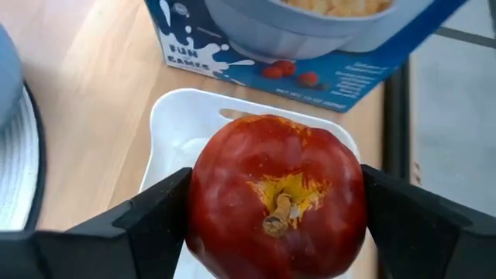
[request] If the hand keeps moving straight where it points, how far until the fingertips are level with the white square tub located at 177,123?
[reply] about 9.0 cm
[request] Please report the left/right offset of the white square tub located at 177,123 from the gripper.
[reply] left: 6.4 cm
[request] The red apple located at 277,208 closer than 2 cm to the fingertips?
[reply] no
